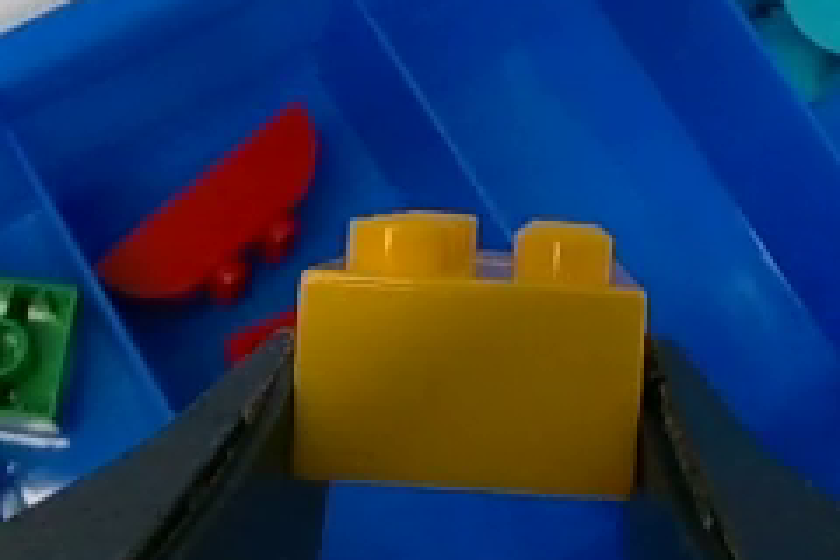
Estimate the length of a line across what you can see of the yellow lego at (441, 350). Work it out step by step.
Physical span ~ 3.1 cm
Edge pixels: (297, 340), (646, 365)
Apparent span = sqrt((646 - 297)**2 + (365 - 340)**2) = 350 px
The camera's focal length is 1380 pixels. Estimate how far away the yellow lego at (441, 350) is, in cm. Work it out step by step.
Depth = focal length * physical span / apparent span = 1380 * 3.1 / 350 = 12.2 cm
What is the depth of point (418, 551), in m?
0.340
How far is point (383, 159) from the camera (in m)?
0.361
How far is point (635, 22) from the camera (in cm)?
38.4
